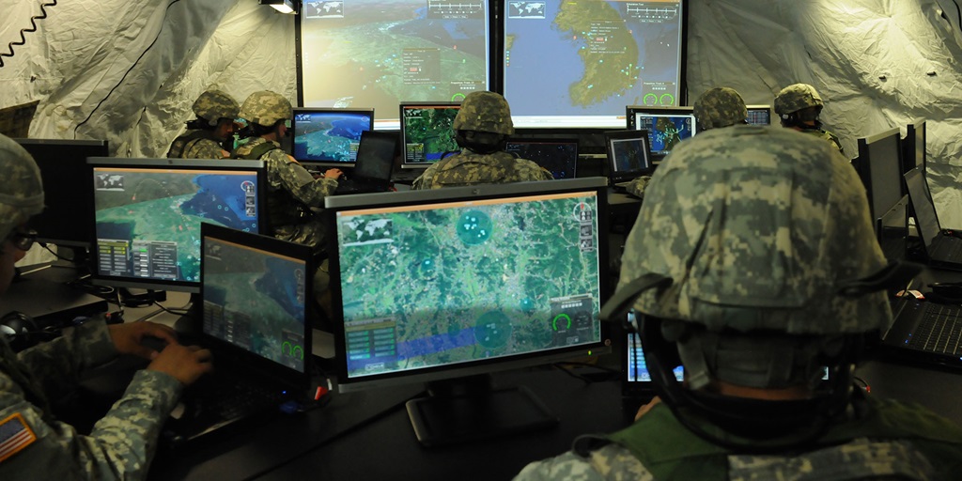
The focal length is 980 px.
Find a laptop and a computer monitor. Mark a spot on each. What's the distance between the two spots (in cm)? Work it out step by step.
Laptop: pixel (248, 331), depth ≈ 185.0 cm
Computer monitor: pixel (467, 292), depth ≈ 173.5 cm
Difference in the image plane ≈ 42.0 cm
Depth difference = 185.0 - 173.5 = 11.5 cm
Distance = √(difference in the image plane² + depth difference²) = √(42.0² + 11.5²) = 43.5 cm
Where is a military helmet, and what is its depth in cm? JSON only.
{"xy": [756, 237], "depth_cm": 113.6}
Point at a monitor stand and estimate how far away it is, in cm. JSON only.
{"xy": [475, 411], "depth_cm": 179.1}
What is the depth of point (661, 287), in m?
1.174
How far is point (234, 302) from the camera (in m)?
1.870
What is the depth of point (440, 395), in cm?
184.7
